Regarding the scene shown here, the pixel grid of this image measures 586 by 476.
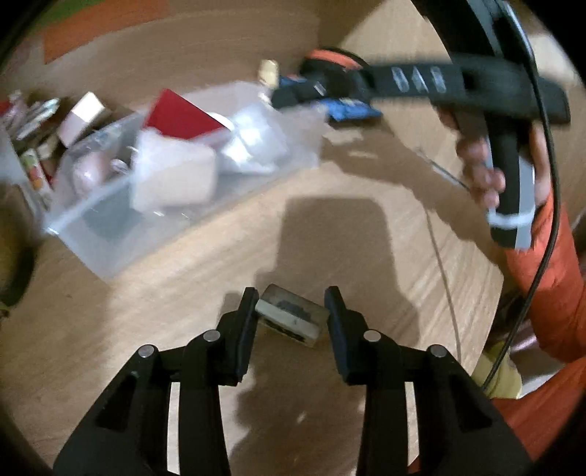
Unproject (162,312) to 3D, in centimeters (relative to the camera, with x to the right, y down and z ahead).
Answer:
(-9.0, 5.0, 13.2)

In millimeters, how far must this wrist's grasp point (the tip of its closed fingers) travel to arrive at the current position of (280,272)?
35

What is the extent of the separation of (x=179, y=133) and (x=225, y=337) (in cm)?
18.3

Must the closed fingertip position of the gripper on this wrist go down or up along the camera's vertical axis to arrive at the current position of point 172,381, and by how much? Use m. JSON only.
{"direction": "down", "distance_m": 0.019}

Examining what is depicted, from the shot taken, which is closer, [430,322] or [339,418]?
[339,418]

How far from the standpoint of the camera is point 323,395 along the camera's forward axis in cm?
10.9

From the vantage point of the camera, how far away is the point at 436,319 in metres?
0.143

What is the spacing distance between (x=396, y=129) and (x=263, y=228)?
0.332 metres

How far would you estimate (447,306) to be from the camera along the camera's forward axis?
15.0 centimetres

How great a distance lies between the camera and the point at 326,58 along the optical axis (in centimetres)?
30.2

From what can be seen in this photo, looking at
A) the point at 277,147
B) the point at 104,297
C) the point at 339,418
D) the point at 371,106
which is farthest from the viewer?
the point at 371,106

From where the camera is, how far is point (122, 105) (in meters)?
0.227

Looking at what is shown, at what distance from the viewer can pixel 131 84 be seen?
0.213m

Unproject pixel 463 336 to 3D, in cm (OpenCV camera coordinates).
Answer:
(13.8, 7.7, 13.2)

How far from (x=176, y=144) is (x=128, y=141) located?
133 mm

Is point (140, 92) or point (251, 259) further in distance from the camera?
point (140, 92)

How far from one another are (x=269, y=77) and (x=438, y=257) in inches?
14.84

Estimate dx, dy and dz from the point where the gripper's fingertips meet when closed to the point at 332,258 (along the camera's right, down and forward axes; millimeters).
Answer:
(31, -21, 43)

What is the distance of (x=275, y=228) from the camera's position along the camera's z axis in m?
0.189

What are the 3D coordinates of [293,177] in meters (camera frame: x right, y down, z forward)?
(0.001, -0.068, 0.239)

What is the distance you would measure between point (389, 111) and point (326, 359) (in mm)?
407

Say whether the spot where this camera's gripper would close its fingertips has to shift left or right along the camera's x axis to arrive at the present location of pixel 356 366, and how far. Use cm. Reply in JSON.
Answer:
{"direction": "right", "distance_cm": 2.2}

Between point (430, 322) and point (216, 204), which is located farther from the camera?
point (216, 204)

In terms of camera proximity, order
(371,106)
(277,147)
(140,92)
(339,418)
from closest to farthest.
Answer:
(339,418) → (277,147) → (140,92) → (371,106)

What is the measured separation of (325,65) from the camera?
0.307 meters

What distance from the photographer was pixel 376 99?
0.074 metres

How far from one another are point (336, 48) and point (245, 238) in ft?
1.264
